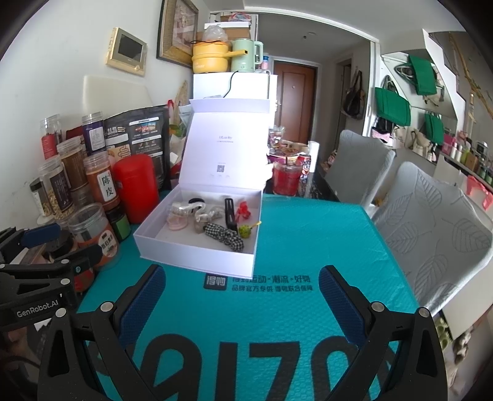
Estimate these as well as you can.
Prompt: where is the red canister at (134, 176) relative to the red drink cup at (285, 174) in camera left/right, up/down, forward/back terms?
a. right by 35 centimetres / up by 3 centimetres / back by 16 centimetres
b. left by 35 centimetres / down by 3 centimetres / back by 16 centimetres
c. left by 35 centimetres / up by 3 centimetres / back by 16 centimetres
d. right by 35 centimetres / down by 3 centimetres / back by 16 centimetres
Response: b

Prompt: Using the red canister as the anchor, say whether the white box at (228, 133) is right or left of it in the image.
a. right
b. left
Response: a

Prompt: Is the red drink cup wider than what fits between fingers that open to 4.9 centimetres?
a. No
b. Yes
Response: b

